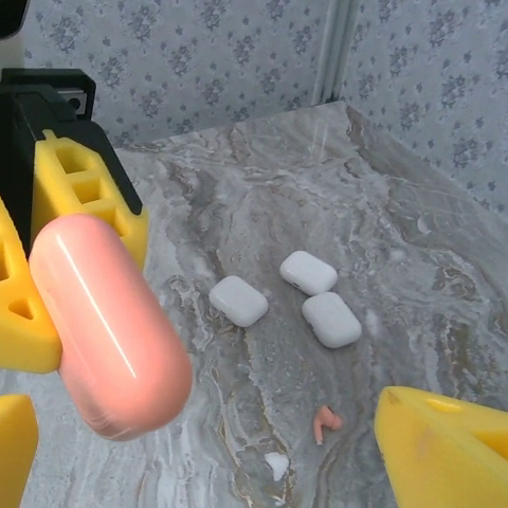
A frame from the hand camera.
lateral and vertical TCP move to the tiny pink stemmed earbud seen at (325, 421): 4.2 inches to the right, 8.2 inches down
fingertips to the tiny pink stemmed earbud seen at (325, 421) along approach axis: 7.4 inches
